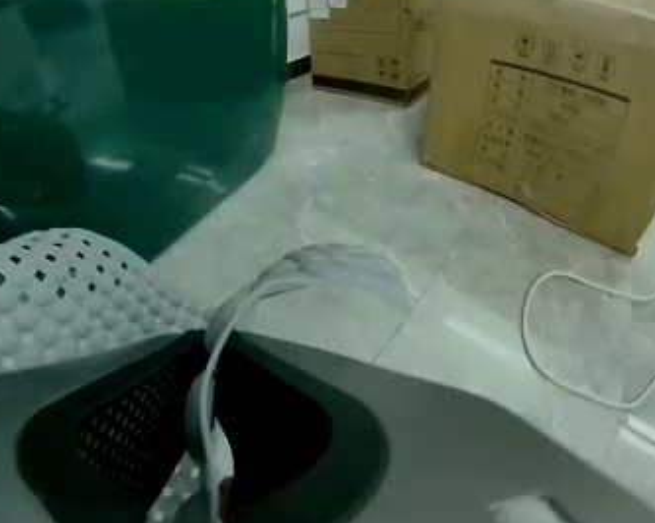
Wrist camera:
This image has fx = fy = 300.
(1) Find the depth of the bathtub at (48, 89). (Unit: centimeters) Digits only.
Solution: 20.0
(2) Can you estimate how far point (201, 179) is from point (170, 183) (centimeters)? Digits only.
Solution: 9.0
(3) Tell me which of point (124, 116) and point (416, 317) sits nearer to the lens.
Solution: point (124, 116)
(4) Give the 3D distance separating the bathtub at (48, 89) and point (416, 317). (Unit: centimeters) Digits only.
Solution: 62.9
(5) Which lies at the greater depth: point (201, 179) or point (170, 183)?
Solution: point (201, 179)
